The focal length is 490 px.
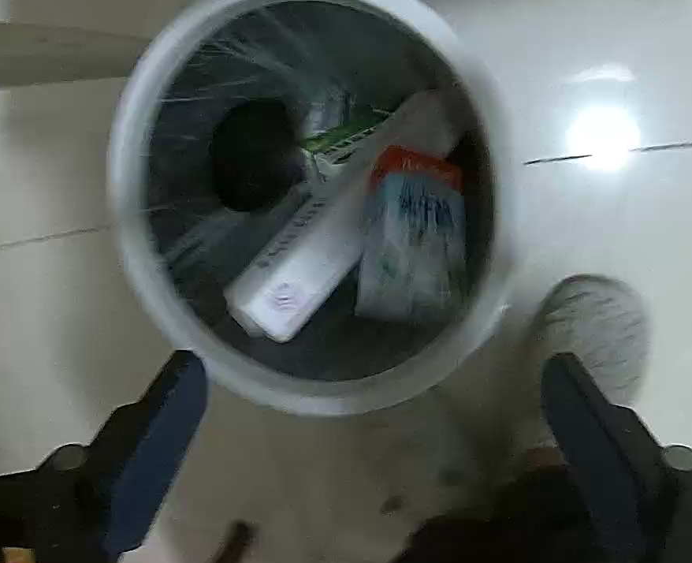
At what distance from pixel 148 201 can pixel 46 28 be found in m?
0.228

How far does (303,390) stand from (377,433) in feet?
0.867

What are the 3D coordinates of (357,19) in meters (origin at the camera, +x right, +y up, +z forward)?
(0.005, 0.137, 0.231)

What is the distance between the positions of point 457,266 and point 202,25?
192 millimetres

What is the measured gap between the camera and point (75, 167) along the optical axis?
2.103 feet

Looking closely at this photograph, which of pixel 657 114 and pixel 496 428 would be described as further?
pixel 496 428

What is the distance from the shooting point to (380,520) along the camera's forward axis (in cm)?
63.4

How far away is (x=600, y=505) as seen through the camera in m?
0.078

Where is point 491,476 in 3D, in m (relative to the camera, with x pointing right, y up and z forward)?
(0.163, -0.229, 0.515)

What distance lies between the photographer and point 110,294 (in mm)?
686

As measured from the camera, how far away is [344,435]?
601 mm

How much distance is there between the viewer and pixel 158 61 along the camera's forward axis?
0.781ft

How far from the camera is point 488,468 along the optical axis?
1.699ft

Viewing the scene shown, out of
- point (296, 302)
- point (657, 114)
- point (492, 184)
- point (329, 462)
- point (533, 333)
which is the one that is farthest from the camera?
point (329, 462)

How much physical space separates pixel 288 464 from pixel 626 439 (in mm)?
640

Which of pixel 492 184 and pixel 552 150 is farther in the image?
pixel 552 150

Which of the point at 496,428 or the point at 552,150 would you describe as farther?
the point at 496,428

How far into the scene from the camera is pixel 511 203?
0.191 meters

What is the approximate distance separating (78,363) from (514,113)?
805mm

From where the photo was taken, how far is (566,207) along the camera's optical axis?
422 mm

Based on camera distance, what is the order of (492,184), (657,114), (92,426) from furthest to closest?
(92,426) → (657,114) → (492,184)

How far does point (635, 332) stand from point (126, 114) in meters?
0.467

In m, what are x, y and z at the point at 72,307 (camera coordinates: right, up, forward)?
(-0.467, -0.054, 0.740)
